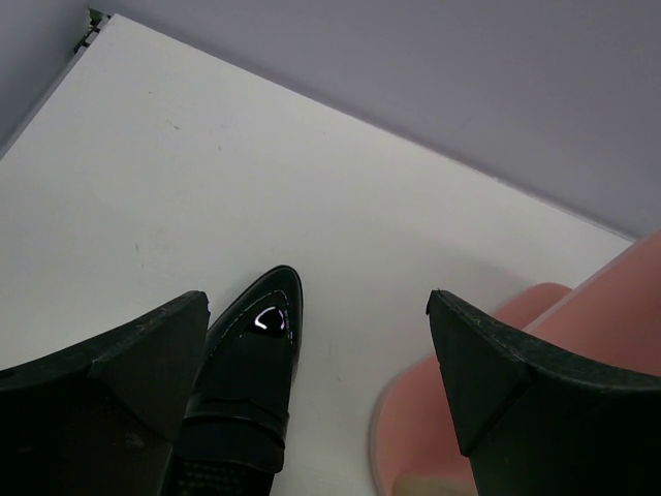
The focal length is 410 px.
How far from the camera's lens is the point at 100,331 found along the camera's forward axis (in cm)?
35.6

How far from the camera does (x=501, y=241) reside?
0.572 meters

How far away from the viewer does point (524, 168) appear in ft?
2.000

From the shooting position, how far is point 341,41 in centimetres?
47.3

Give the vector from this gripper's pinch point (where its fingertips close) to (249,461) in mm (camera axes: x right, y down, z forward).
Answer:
(-51, 125, 123)

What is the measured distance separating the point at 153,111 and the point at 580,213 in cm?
65.3

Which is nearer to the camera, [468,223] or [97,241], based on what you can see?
[97,241]

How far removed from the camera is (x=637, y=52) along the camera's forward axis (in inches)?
16.61

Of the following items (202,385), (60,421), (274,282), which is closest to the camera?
(60,421)

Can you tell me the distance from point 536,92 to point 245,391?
0.473 meters

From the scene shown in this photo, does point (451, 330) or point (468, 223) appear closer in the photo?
point (451, 330)

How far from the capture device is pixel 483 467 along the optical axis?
0.327ft

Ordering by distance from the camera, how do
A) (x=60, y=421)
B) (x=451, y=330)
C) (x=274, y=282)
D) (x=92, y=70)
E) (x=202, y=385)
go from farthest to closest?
(x=92, y=70), (x=274, y=282), (x=202, y=385), (x=451, y=330), (x=60, y=421)

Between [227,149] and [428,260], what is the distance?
0.919 feet

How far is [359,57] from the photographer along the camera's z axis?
48.8cm

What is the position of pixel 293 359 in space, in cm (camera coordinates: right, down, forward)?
(-3.6, 9.5, 36.5)

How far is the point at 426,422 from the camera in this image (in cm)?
39.6

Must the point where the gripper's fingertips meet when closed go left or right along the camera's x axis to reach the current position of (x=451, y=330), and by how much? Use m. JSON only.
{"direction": "right", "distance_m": 0.043}

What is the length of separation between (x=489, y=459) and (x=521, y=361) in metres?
0.032

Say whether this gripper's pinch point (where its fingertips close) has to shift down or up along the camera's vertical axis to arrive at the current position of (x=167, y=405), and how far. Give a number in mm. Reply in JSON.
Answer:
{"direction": "down", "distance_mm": 27}

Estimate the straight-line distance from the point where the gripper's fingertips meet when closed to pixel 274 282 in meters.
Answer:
0.238

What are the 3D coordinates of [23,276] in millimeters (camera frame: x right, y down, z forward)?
(-273, 20, 352)

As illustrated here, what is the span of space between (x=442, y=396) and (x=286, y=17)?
447mm

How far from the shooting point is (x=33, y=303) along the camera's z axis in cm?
34.6

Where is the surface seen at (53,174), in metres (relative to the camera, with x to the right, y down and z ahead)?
(-0.277, -0.079, 0.395)

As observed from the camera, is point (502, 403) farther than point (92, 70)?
No

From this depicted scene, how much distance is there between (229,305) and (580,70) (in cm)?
46.6
